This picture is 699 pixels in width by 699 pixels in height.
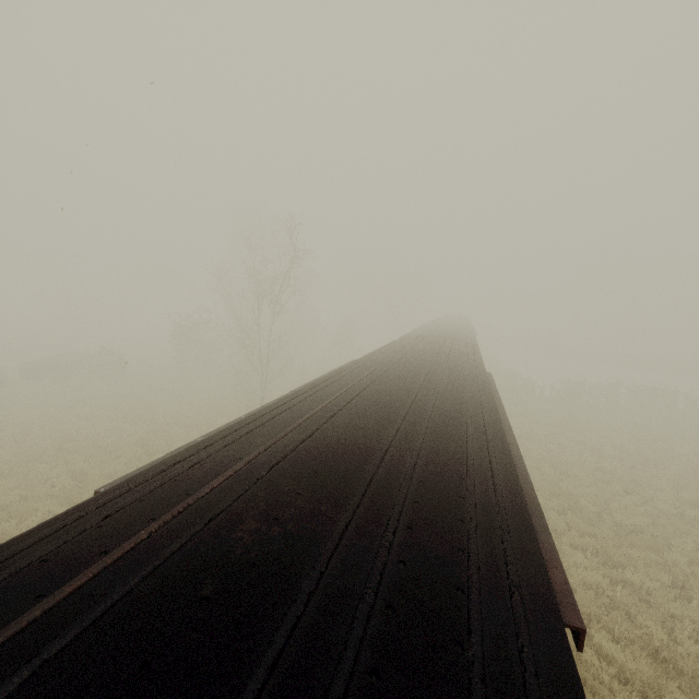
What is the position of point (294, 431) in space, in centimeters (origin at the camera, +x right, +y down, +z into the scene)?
(-63, 94, 397)

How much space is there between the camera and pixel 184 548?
2.05 meters

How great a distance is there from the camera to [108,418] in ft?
58.1

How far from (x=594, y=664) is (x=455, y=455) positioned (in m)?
7.41

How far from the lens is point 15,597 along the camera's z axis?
1776 millimetres

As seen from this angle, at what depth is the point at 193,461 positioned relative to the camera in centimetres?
335

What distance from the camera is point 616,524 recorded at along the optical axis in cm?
1105

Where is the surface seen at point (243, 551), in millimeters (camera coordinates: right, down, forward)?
(-618, 1169, 2027)

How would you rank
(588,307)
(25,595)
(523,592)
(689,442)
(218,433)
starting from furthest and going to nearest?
(588,307) > (689,442) > (218,433) > (523,592) > (25,595)

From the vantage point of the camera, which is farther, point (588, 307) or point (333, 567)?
point (588, 307)

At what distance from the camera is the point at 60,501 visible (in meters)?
11.5

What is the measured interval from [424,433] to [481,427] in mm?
1157

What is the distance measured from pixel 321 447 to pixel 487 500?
62.0 inches

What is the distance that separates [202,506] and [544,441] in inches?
759

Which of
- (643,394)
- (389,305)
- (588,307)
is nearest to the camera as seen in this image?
(643,394)

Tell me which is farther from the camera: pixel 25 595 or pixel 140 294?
pixel 140 294

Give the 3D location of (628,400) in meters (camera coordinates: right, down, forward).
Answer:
(20.32, 3.70, 25.45)

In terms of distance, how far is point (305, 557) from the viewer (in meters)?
2.02

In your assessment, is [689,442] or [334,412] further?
[689,442]

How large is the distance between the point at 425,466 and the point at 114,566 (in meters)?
2.46
